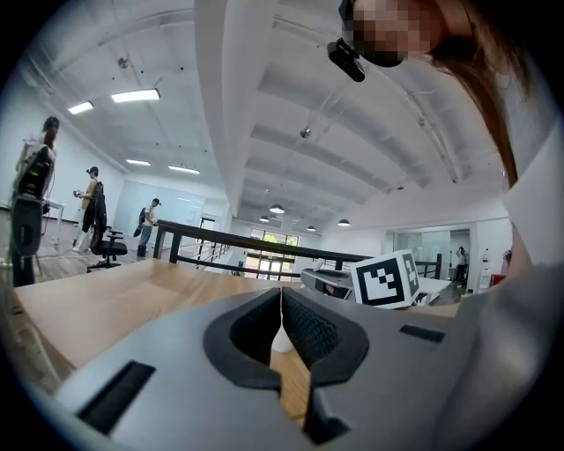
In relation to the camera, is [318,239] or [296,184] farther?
[318,239]

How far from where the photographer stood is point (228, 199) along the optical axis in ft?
14.444

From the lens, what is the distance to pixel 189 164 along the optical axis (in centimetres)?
487.5

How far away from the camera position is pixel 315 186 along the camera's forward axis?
5577 millimetres

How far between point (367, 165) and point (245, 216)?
20.796 ft

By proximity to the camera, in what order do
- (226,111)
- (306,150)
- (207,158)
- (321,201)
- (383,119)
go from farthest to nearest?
(321,201) > (207,158) > (306,150) > (383,119) > (226,111)

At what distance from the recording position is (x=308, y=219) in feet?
24.527

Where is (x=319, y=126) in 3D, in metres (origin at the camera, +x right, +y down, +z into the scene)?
(0.943, -2.440, 2.836)

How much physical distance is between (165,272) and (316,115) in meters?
3.665

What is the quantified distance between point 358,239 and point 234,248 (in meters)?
6.789

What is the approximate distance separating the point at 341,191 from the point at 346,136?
3.155 m

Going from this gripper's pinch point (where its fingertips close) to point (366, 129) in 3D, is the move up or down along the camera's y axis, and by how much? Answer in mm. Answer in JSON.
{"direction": "up", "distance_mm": 2333}

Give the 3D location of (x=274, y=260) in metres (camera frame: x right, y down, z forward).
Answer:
(-0.379, 1.936, 6.902)

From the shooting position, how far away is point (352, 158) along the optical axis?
375.2 centimetres

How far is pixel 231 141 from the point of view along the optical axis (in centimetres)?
186.0

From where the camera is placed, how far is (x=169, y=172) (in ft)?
15.888

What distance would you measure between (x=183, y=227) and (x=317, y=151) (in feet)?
13.944

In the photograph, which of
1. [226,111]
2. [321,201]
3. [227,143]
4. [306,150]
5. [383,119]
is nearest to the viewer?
[226,111]

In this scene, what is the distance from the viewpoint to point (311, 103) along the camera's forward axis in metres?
2.137

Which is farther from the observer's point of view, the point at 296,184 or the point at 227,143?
the point at 296,184

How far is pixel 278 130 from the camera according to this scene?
3.279 metres

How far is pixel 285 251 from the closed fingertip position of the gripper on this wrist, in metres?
1.027

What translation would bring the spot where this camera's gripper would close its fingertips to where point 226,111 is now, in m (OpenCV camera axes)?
(-0.616, -1.287, 1.031)

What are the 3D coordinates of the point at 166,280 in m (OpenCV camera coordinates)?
(-0.561, 0.277, 0.499)

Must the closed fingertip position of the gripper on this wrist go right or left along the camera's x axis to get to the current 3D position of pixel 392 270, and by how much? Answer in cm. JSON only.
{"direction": "right", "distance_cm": 12.3}

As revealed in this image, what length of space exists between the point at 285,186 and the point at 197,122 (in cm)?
441.9
